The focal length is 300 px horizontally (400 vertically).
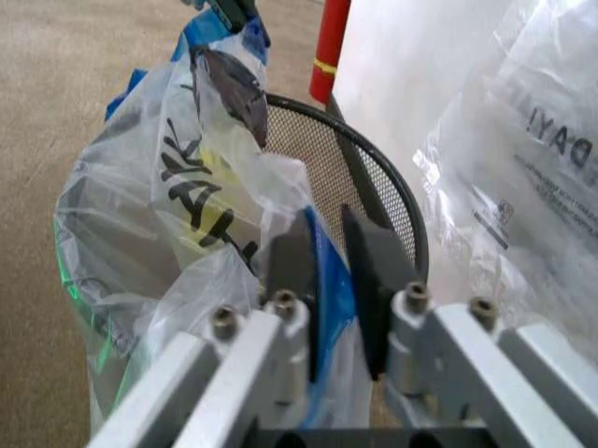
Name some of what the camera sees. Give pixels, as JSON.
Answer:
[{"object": "bag", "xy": [177, 197]}]

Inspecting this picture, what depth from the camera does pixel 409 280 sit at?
0.314 feet

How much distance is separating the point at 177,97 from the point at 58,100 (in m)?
0.69

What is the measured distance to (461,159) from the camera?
32.0cm

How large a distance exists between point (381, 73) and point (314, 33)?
958 millimetres

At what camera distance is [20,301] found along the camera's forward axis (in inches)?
15.64

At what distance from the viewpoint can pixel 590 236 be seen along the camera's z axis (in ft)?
0.70

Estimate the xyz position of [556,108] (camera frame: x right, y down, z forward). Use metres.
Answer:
(0.211, -0.071, 0.243)

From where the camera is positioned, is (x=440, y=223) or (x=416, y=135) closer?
(x=440, y=223)

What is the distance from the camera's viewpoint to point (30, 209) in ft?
1.61

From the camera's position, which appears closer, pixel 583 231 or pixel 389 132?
pixel 583 231

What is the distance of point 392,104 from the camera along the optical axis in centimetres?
59.7

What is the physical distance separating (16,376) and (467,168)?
0.53 m

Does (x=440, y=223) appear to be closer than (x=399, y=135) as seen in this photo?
Yes

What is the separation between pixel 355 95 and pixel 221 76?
2.017 feet

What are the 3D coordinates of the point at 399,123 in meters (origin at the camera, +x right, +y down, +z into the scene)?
(0.196, -0.144, 0.571)

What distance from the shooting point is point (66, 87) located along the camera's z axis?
733 millimetres

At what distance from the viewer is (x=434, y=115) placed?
475 millimetres
